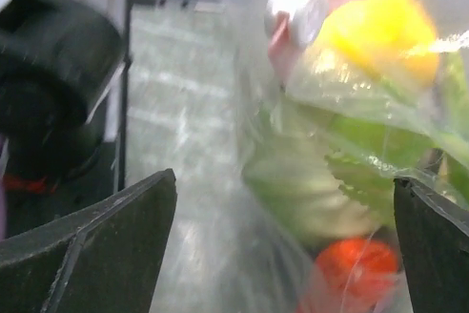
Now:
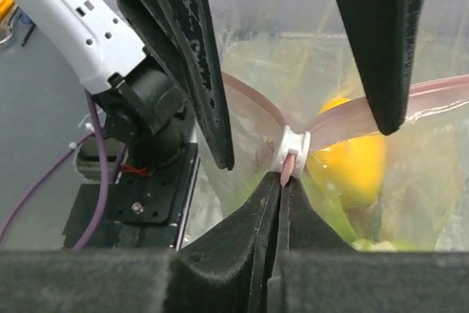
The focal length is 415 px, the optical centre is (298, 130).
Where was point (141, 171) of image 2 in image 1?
[36, 185]
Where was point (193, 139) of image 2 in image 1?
[110, 135]
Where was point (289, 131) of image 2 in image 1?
moved
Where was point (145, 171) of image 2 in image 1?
[43, 184]
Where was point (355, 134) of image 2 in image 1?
moved
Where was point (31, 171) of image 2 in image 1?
out of view
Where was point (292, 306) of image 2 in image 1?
on the gripper
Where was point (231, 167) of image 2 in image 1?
moved
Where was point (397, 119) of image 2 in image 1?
moved
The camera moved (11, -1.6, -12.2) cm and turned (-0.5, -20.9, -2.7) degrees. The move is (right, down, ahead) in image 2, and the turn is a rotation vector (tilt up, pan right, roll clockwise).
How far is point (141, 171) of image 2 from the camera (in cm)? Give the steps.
Same point in image 1: (36, 185)
Lens distortion: small
With the camera's turn undone = (36, 185) rotated by (0.5, 20.9, 2.7) degrees = (213, 167)
Shift in x = 213 - 141 = 72 px
Pixels from centre = 213 - 298 = -85 px
Depth = (focal length * move right - pixels from centre * move ahead) / shift = (415 * 11 - (-85) * (-12.2)) / 72 = (4565 - 1037) / 72 = 3528 / 72 = 49.0 cm
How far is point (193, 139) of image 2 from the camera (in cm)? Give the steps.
Same point in image 1: (110, 135)
Lens distortion: small
With the camera's turn undone = (110, 135) rotated by (0.5, 20.9, 2.7) degrees = (273, 126)
Shift in x = 273 - 193 = 80 px
Pixels from centre = 273 - 298 = -25 px
Depth = (focal length * move right - pixels from centre * move ahead) / shift = (415 * 11 - (-25) * (-12.2)) / 80 = (4565 - 305) / 80 = 4260 / 80 = 53.2 cm
